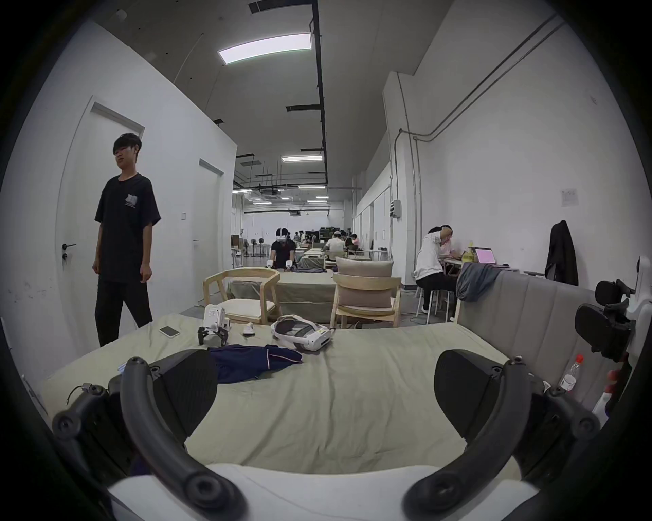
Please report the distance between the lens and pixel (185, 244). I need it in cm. 224.6 cm
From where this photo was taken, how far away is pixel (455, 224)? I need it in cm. 273.2 cm
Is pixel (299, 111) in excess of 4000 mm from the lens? yes
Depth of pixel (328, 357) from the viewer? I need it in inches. 29.7 in
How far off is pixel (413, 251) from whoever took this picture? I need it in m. 3.545 m
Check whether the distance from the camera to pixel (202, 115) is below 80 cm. no
